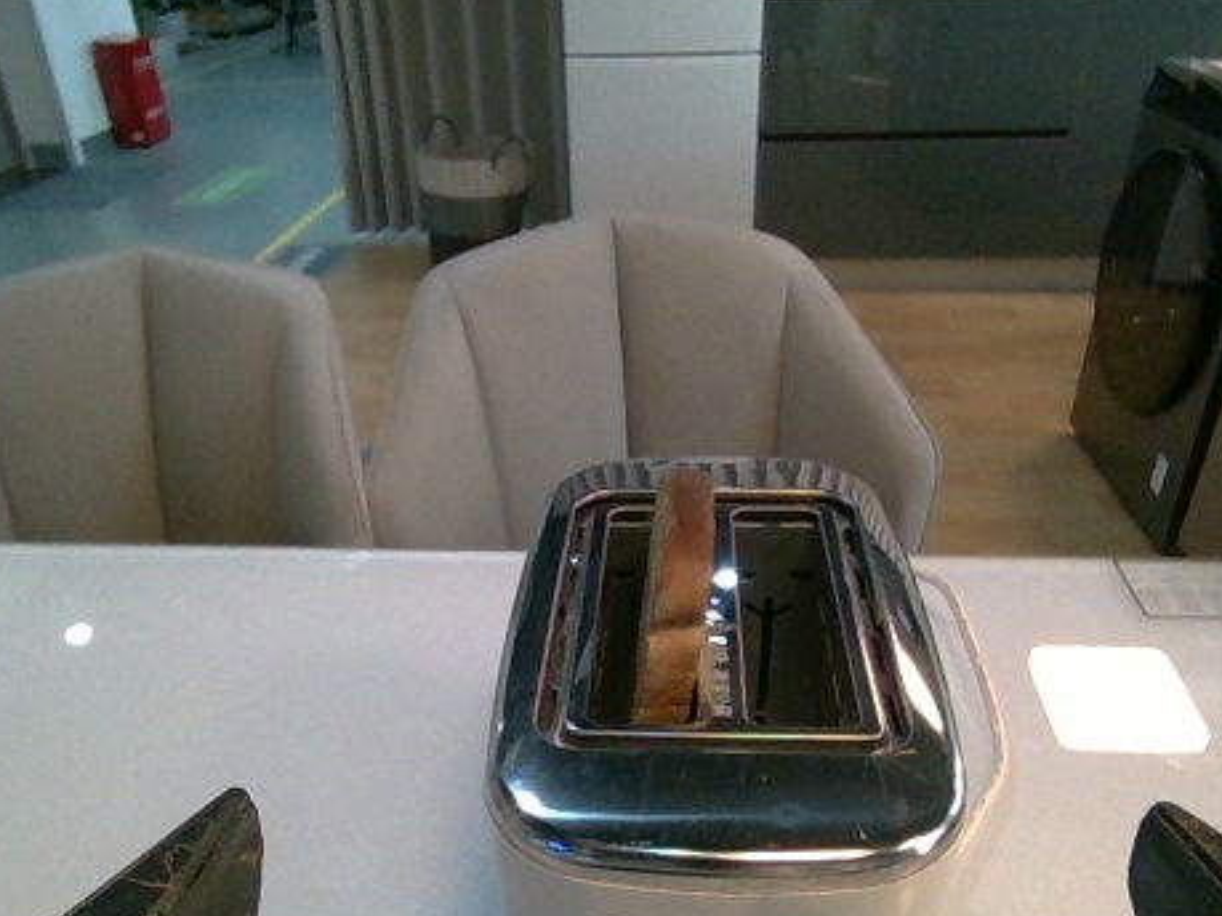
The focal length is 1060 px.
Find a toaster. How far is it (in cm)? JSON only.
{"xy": [722, 877], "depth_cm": 29.9}
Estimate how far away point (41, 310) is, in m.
0.913
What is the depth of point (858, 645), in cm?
38.1
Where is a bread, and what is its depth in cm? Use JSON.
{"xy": [680, 544], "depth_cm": 38.2}
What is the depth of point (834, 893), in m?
0.299
